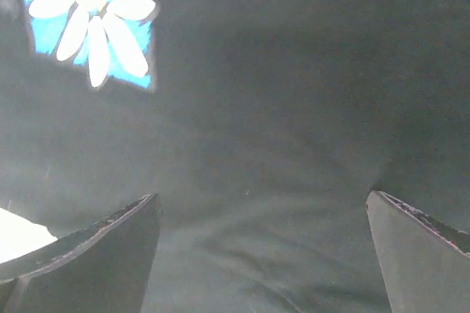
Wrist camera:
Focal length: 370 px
### Locate a flower with one point.
(89, 4)

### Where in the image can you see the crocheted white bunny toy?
I can't answer that: there isn't a crocheted white bunny toy in the photo.

